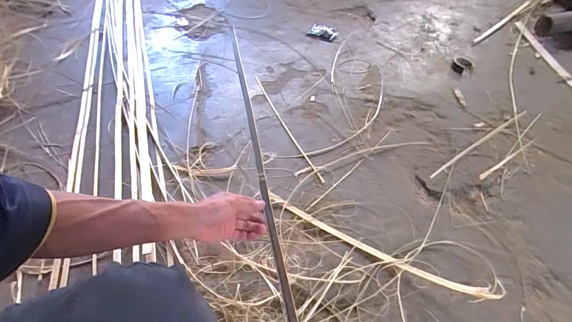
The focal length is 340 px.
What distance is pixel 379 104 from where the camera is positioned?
0.966 meters

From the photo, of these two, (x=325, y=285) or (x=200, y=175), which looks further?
(x=200, y=175)

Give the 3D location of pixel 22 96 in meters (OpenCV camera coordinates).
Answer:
(-0.753, -0.184, 0.927)

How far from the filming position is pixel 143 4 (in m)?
1.286

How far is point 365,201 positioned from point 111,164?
2.046 ft

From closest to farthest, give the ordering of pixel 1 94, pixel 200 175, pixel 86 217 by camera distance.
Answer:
pixel 86 217 → pixel 200 175 → pixel 1 94

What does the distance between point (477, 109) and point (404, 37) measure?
0.404 m

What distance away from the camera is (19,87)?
3.051 ft

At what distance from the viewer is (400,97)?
0.997 m

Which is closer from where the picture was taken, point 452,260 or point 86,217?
point 86,217

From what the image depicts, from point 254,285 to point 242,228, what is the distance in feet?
0.540

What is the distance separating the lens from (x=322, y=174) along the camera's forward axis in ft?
2.593

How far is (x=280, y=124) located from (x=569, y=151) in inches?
27.78

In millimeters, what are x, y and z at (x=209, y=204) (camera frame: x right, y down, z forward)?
(-102, 58, 444)

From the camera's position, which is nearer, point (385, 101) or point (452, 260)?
point (452, 260)

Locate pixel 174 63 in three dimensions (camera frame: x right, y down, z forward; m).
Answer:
(-0.349, -0.305, 1.048)

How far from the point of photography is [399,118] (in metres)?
0.944

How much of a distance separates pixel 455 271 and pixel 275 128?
51.8 cm

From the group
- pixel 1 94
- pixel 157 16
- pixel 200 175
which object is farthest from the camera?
pixel 157 16

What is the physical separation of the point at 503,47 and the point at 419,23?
0.286 meters

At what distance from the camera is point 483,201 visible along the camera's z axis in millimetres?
769

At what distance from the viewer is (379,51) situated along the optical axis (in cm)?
113.9

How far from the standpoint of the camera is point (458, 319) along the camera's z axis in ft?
1.961
